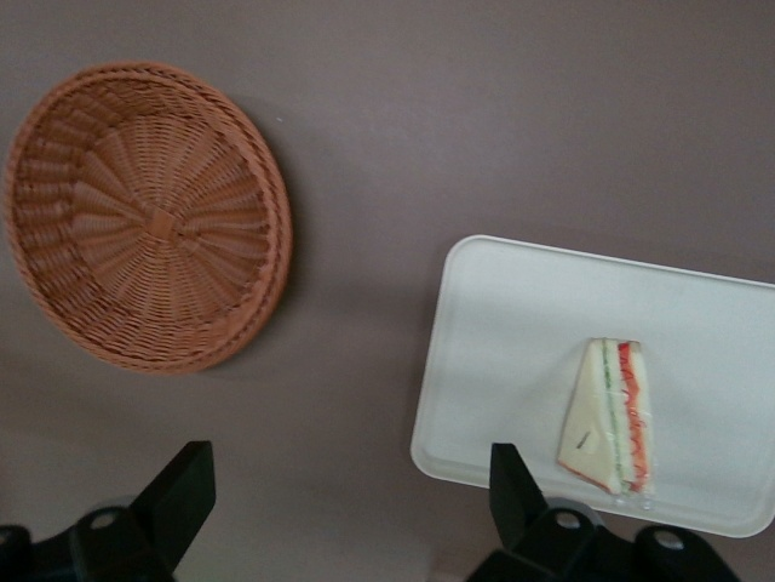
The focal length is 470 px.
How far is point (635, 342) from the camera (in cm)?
46.7
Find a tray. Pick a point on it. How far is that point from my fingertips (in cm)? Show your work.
Where the fingertips would meet: pixel (355, 448), depth ≈ 16.3 cm
Tray: pixel (509, 338), depth ≈ 48.1 cm
Ahead = object depth - fingertip depth = 48.1 - 16.3 = 31.8 cm
Right of the fingertips ≈ 13.3 cm
Down from the fingertips ≈ -1.0 cm
Straight-line distance = sqrt(ahead^2 + right^2 + down^2) = sqrt(31.8^2 + 13.3^2 + (-1.0)^2) = 34.5 cm
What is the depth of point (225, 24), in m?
0.453
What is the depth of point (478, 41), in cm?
43.2
